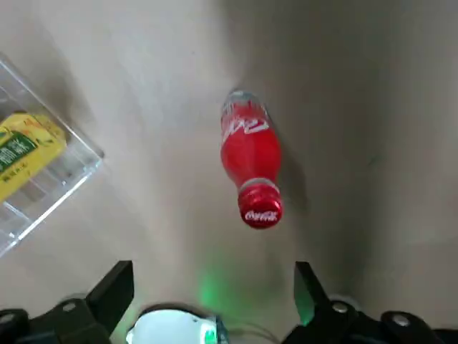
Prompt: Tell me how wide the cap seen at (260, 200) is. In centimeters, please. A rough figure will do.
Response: 3 centimeters wide.

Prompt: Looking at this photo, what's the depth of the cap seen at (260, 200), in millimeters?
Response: Approximately 175 millimeters.

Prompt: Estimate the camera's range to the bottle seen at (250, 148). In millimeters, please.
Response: 216 millimeters, roughly.

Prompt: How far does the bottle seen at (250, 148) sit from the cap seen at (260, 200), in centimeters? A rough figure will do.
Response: Estimated: 5 centimeters.

